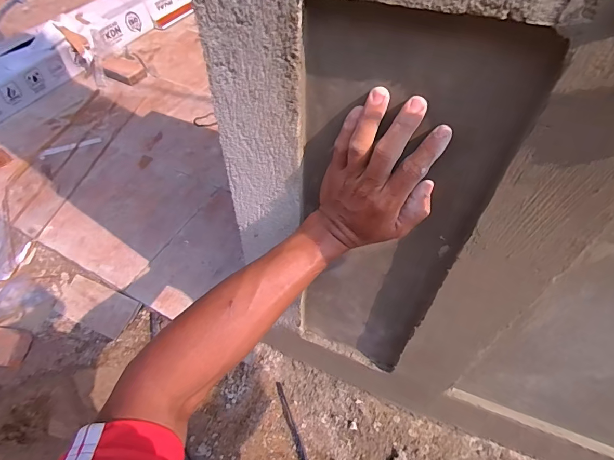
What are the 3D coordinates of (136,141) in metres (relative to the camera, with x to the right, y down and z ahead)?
(-0.551, -0.285, 1.170)

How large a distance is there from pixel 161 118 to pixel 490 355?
3.909ft

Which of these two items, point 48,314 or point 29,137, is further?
point 29,137

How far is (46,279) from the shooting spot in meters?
0.90

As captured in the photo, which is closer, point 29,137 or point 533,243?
point 533,243

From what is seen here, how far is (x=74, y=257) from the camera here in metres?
0.92

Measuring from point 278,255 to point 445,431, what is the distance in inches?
22.85

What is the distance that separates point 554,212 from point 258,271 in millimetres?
267

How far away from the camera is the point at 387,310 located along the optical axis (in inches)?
21.39

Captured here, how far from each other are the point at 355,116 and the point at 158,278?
735mm

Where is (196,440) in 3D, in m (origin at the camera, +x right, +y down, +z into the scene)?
(-0.208, 0.394, 0.680)

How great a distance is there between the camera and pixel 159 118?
1249 mm

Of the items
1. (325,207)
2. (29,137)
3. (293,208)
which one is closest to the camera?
(325,207)

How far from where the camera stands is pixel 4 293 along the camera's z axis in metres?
0.89

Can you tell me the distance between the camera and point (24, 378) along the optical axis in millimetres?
777

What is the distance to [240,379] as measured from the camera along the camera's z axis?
76.0 cm

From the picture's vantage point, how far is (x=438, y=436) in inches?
28.13

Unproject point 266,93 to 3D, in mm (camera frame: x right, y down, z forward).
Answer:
(-37, -122, 326)

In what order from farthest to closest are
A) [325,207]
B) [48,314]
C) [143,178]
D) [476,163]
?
[143,178] → [48,314] → [325,207] → [476,163]

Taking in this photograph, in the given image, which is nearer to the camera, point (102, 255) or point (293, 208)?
point (293, 208)

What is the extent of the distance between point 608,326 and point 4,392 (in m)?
1.05

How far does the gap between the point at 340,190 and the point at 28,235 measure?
38.19 inches

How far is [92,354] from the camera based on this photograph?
809 millimetres
